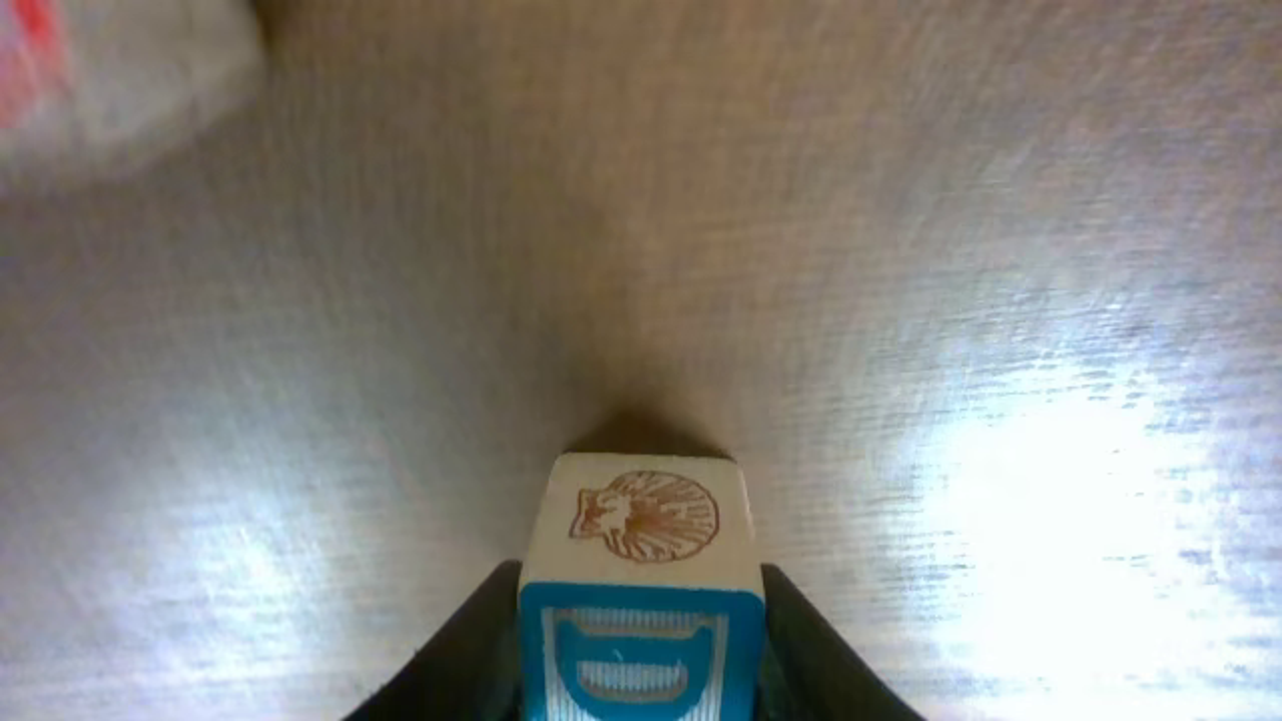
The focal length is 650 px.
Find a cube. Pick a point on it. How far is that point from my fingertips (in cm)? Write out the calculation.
Where the fingertips would meet: pixel (633, 596), depth ≈ 9.5 cm
Cube: pixel (644, 599), depth ≈ 7.3 cm
Ahead = object depth - fingertip depth = 7.3 - 9.5 = -2.2 cm
Right of the fingertips ≈ 0.1 cm
Down from the fingertips ≈ -0.8 cm
Straight-line distance = sqrt(ahead^2 + right^2 + down^2) = sqrt((-2.2)^2 + 0.1^2 + (-0.8)^2) = 2.3 cm
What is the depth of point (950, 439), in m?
0.101
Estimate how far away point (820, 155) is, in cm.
8.7
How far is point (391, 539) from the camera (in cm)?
11.4
